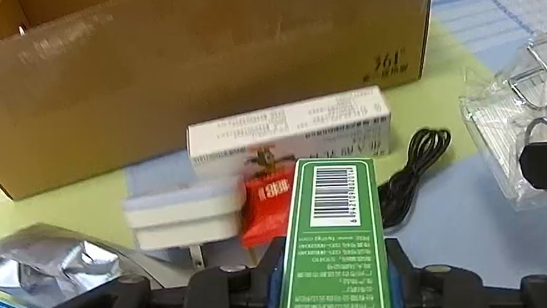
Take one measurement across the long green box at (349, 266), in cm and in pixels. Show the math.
Actual size ≈ 2.8 cm
Opposite edges: (283, 266), (388, 266)
Apparent size = 388 − 283 = 105 px
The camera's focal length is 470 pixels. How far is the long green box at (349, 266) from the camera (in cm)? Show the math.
Distance from the camera = focal length × actual size / apparent size = 470 × 2.8 / 105 = 12.5 cm
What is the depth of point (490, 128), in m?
0.202
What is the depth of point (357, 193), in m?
0.145
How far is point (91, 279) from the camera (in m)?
0.179
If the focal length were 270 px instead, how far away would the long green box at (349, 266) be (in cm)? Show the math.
Distance from the camera = focal length × actual size / apparent size = 270 × 2.8 / 105 = 7.2 cm
